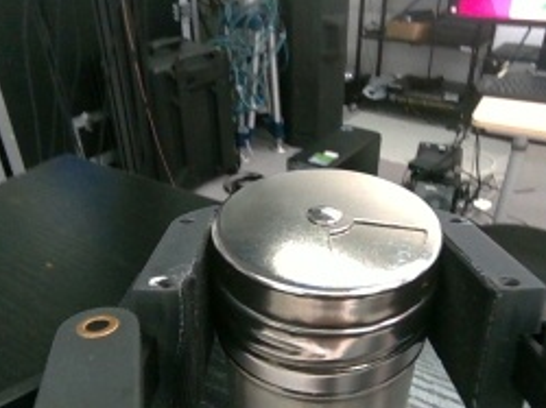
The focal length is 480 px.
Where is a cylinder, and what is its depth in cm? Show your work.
Pixel: (326, 236)
Edges: (217, 325), (424, 325)
Apparent size = 424 - 217 = 207 px
Real size ≈ 3.6 cm
Depth = focal length * real size / apparent size = 480 * 3.6 / 207 = 8.3 cm
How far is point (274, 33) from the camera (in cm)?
220.2
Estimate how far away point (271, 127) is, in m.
2.487
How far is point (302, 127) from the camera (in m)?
2.436
